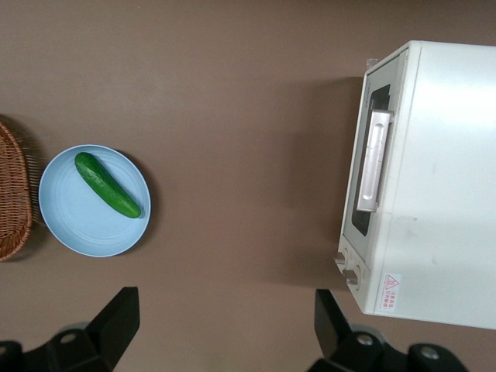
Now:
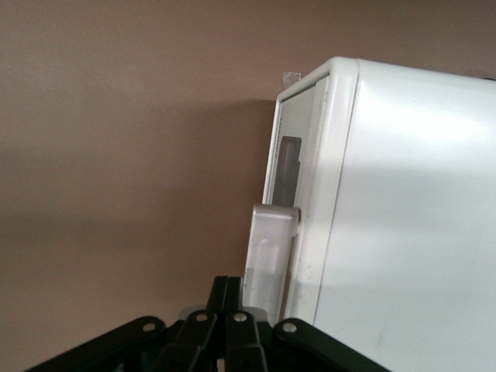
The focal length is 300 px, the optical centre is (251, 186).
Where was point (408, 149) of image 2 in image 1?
[444, 77]
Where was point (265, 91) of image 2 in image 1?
[354, 71]
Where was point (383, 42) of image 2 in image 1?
[431, 35]
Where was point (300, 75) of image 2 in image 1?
[377, 60]
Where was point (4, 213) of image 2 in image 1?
[199, 150]
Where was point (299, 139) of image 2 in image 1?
[388, 85]
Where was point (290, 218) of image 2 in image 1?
[389, 114]
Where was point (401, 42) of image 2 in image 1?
[444, 34]
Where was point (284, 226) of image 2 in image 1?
[386, 118]
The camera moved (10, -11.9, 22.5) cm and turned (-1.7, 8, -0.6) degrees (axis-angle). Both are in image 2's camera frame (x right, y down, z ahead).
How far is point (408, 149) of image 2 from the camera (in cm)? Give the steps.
In image 1: (444, 77)
Lens distortion: small
Without the rotation = (444, 77) rotated by (1.7, -8, 0.6) degrees = (392, 77)
Disparity in y = 77 - 149 = -72 px
Pixels from centre = 77 - 186 = -109 px
Depth = (focal length · move down - pixels from centre · move ahead) / disparity = (300 · (-11.9) - (-109) · 22.5) / (-72) = (-3570 - (-2452.5)) / (-72) = -1117.5 / (-72) = 15.5 cm
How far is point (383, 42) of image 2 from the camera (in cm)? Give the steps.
In image 1: (431, 35)
Lens distortion: small
Without the rotation = (431, 35) rotated by (1.7, -8, 0.6) degrees = (382, 36)
Disparity in y = 36 - 42 = -6 px, too small to triangulate
Estimated depth ≈ 34.1 cm
